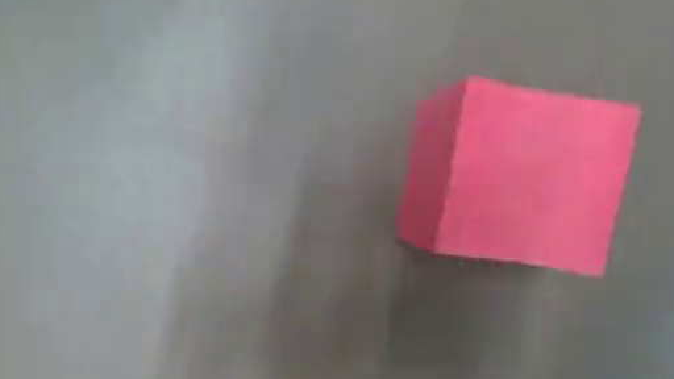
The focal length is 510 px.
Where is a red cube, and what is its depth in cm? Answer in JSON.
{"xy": [519, 169], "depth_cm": 16.8}
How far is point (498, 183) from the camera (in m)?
0.169
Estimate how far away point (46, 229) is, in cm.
22.1
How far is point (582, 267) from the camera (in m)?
0.174
